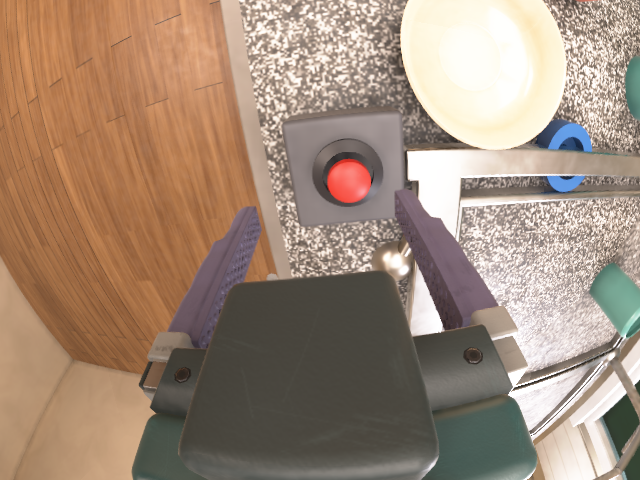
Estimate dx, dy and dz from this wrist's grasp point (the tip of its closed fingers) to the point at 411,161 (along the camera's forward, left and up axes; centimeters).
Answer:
(5.8, -7.3, 4.8)

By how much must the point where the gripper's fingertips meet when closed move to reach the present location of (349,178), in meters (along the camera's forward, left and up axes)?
(0.023, -0.016, 0.024)

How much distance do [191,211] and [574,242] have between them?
140.4 cm

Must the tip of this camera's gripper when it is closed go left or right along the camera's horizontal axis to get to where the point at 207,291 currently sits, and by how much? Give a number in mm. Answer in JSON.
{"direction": "left", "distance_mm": 46}

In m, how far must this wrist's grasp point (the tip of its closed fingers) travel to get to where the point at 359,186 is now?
0.039

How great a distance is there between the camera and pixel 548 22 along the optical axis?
12.9 cm

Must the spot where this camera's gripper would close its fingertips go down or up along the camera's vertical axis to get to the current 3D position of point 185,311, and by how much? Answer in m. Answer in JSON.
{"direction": "down", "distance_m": 0.043}

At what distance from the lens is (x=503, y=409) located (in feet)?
0.133

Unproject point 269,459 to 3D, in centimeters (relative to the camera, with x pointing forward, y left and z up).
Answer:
(2.4, 0.5, -2.4)

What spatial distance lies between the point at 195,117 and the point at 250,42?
1.036m

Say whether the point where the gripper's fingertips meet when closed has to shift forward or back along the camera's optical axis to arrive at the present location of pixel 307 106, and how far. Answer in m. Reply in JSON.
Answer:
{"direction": "forward", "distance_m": 0.059}

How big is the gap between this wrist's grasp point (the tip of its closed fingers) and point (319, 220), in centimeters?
7.0

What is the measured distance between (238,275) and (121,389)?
3063 millimetres

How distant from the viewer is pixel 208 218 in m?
1.309

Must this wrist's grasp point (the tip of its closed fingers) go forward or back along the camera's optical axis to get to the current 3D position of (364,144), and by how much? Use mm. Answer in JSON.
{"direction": "forward", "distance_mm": 30}

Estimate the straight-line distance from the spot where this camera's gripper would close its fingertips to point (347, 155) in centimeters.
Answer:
6.0

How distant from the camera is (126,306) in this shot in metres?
1.696

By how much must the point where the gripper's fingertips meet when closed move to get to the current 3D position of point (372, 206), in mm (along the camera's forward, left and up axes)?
(61, -39, 10)

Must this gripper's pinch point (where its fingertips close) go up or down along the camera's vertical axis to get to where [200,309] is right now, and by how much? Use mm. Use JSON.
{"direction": "down", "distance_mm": 42}

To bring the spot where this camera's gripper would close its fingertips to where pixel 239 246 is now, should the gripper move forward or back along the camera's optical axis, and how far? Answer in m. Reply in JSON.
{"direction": "back", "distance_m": 0.036}
